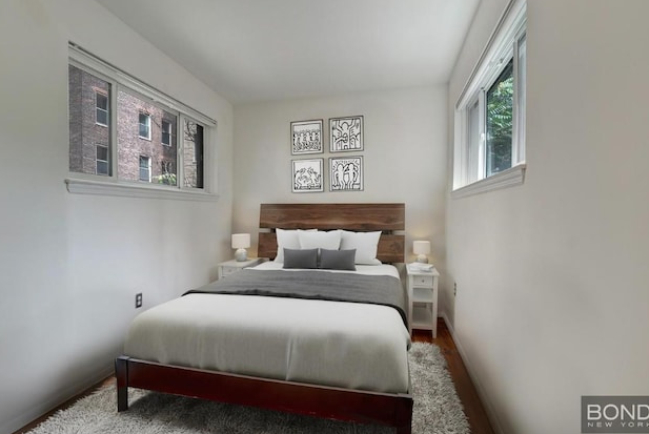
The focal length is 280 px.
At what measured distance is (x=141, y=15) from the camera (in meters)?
2.13

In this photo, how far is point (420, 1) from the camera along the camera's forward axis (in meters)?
1.95

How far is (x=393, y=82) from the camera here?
319 centimetres

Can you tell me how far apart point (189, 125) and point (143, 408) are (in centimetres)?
272

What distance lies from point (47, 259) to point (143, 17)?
6.11 ft

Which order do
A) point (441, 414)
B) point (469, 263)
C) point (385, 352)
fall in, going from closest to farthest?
point (385, 352)
point (441, 414)
point (469, 263)

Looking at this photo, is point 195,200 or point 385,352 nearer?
point 385,352

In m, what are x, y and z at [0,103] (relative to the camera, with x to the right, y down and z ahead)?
(-1.73, -0.61, 1.51)

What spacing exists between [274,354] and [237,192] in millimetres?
2792

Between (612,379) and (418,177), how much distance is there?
9.07 feet

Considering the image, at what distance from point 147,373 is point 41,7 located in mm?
2257

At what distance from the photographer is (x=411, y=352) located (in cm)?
240

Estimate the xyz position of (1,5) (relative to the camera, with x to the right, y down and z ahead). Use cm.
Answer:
(-173, -113, 151)

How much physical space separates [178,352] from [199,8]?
2.32m

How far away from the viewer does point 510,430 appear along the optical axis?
1368 millimetres

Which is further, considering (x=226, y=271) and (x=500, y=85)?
(x=226, y=271)

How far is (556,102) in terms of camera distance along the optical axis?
1.02 meters

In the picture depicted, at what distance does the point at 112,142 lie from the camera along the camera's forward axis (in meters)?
2.24

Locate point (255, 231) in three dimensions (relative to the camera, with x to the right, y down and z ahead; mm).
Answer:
(-947, 199, 3839)

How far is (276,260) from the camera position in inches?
132

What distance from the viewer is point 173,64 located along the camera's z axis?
277cm

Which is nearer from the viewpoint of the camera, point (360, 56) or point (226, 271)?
point (360, 56)

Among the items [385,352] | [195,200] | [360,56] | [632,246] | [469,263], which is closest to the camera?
[632,246]
